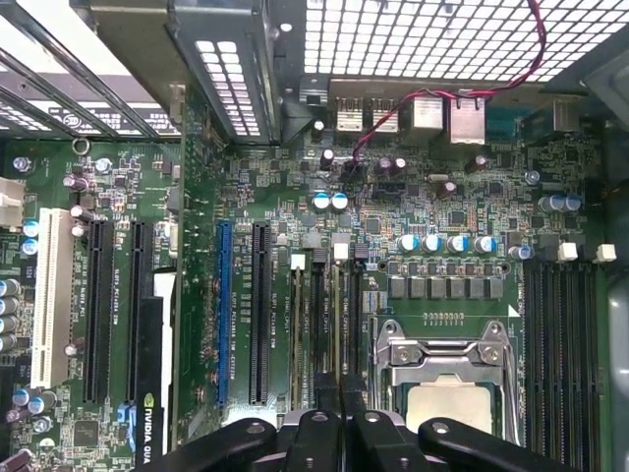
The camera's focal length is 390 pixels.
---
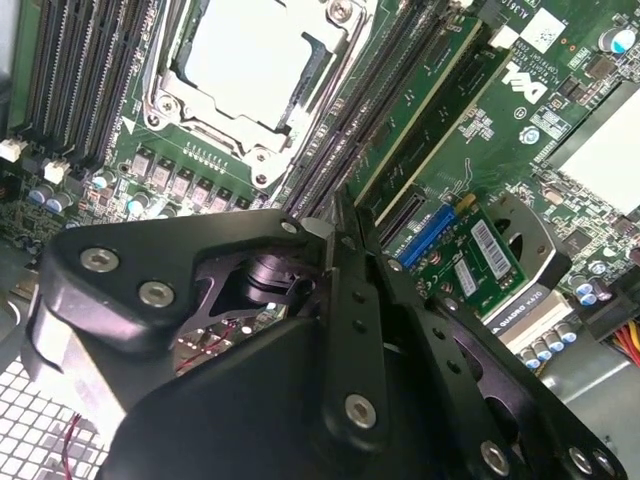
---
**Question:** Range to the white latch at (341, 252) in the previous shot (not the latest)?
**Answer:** Depth: 18.8 cm.

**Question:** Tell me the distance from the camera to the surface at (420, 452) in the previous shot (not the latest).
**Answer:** It's roughly 8.1 cm from the lens.

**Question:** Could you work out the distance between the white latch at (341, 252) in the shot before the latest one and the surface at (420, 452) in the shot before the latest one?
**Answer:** Around 11.4 cm, point to point.

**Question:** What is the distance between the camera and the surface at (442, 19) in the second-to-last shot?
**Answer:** The camera is 13.1 cm from the surface at (442, 19) in the second-to-last shot.

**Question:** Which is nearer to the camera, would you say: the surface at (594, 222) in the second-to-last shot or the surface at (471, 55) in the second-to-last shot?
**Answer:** The surface at (471, 55) in the second-to-last shot is nearer the lens.

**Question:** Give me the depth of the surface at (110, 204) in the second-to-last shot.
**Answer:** It's roughly 20.2 cm from the lens.

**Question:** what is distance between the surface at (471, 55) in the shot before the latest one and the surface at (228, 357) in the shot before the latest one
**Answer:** I'd say 17.7 cm.

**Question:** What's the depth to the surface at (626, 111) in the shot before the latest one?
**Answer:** Its depth is about 16.0 cm.

